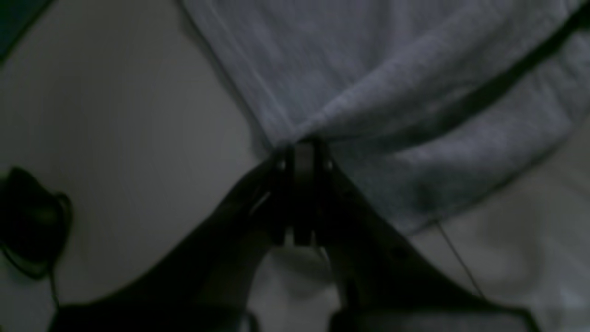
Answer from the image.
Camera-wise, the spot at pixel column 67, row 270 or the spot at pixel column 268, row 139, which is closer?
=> The spot at pixel column 268, row 139.
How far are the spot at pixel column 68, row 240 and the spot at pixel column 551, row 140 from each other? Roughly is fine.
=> 15 in.
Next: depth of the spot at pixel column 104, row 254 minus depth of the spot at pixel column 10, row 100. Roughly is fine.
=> -3 in.
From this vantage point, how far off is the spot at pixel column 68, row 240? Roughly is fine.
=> 9 in.
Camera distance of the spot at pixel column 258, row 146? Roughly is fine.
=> 8 in.
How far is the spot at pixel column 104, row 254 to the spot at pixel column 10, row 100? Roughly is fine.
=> 10 in.
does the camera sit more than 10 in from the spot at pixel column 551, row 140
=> No.
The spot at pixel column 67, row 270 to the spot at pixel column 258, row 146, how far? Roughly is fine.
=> 9 in.
